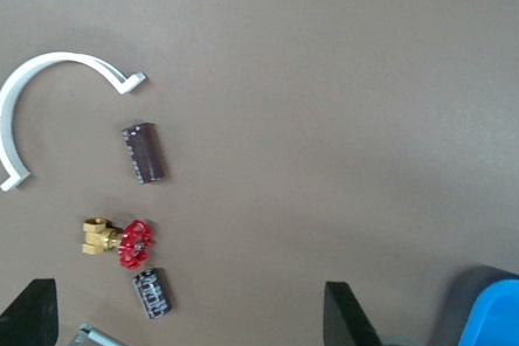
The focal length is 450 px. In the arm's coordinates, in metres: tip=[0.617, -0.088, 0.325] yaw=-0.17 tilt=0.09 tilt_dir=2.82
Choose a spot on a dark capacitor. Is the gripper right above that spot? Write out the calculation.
Dark capacitor: pixel (140, 138)
Spot straight below the gripper: (236, 168)
Gap right in the picture ≈ -0.099 m
Gap up in the picture ≈ 0.037 m
Picture right, in the arm's axes = (cos(yaw), sin(yaw)) = (cos(-0.17), sin(-0.17)) = (0.986, -0.169)
Picture up, in the arm's axes = (-sin(yaw), cos(yaw)) = (0.169, 0.986)
Move = gap right × picture right + gap up × picture up = -0.099 × (0.986, -0.169) + 0.037 × (0.169, 0.986) = (-0.091, 0.053) m
New position = tip + move = (0.617, -0.088) + (-0.091, 0.053) = (0.526, -0.035) m
Length of the move = √((-0.091)² + 0.053²) = 0.105 m
Lined up (within 0.02 m)? 0.105 ≥ 0.02, so no
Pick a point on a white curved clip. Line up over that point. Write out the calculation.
White curved clip: pixel (8, 95)
Spot straight below the gripper: (236, 168)
Gap right in the picture ≈ -0.243 m
Gap up in the picture ≈ 0.085 m
Picture right, in the arm's axes = (cos(yaw), sin(yaw)) = (cos(-0.17), sin(-0.17)) = (0.986, -0.169)
Picture up, in the arm's axes = (-sin(yaw), cos(yaw)) = (0.169, 0.986)
Move = gap right × picture right + gap up × picture up = -0.243 × (0.986, -0.169) + 0.085 × (0.169, 0.986) = (-0.225, 0.125) m
New position = tip + move = (0.617, -0.088) + (-0.225, 0.125) = (0.392, 0.037) m
Length of the move = √((-0.225)² + 0.125²) = 0.257 m
Lined up before the move (within 0.02 m)? 0.257 ≥ 0.02, so no
